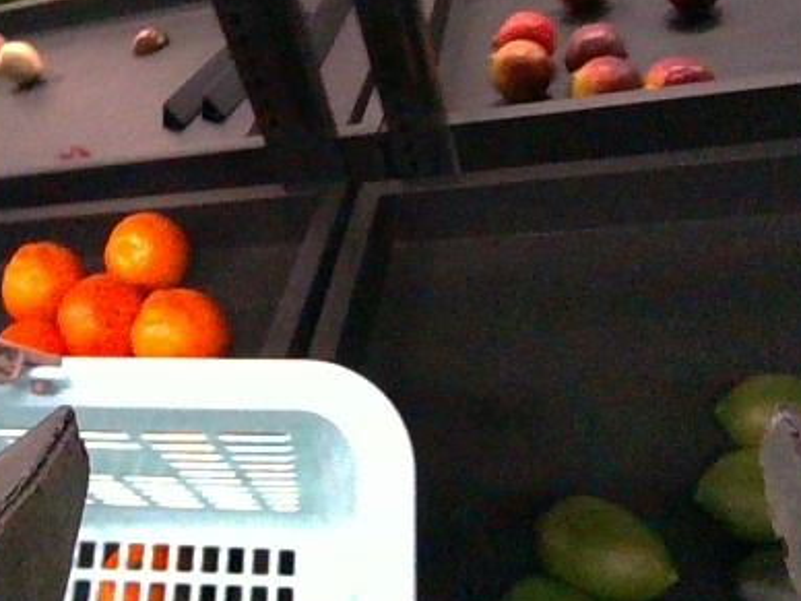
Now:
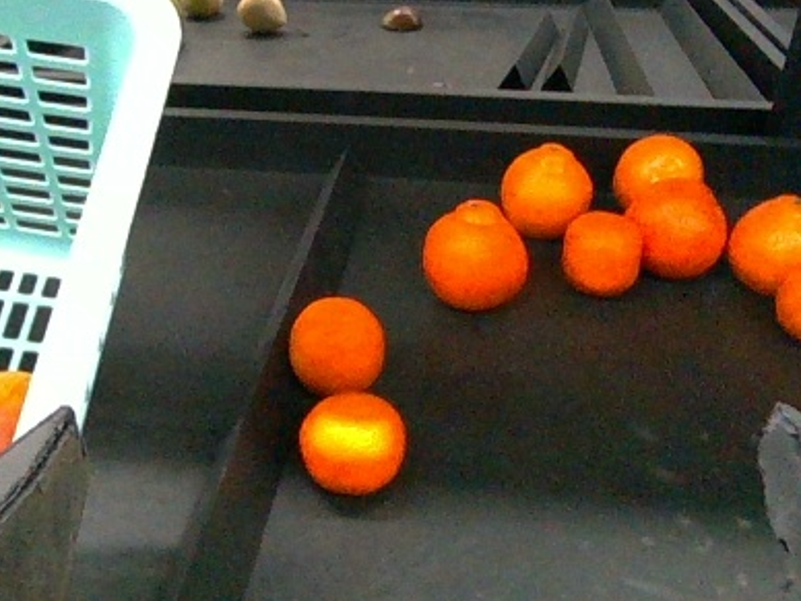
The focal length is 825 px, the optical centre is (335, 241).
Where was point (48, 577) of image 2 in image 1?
on the gripper
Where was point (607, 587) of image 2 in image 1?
out of view
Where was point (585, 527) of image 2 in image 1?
out of view
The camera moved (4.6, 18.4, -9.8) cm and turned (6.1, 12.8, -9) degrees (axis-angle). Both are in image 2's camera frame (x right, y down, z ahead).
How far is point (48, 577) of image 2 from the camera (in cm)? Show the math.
Match in image 1: it moves with the camera, so can't triangulate
Estimated depth ≈ 9.0 cm
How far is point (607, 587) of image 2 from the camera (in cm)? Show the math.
Match in image 1: out of view, so can't triangulate
Estimated depth ≈ 53.1 cm
